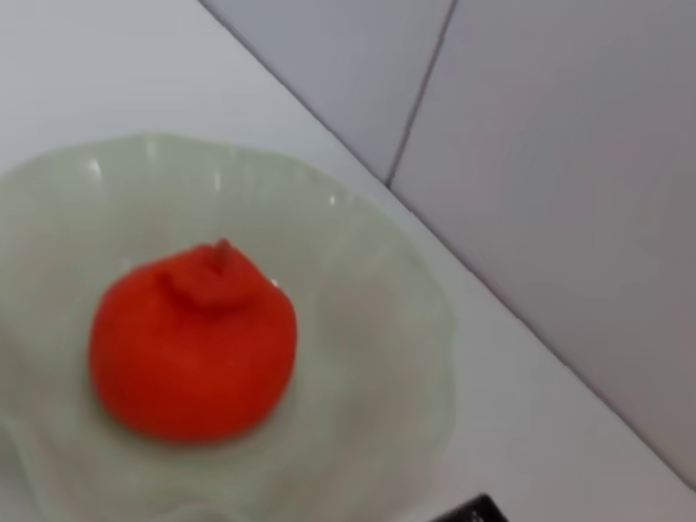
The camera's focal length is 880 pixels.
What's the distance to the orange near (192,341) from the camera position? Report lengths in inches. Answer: 13.8 in.
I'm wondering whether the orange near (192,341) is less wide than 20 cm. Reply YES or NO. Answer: YES.
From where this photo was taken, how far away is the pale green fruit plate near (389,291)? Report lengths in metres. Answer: 0.424 m.
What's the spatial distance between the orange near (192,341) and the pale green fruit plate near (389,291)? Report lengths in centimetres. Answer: 10.5 cm.
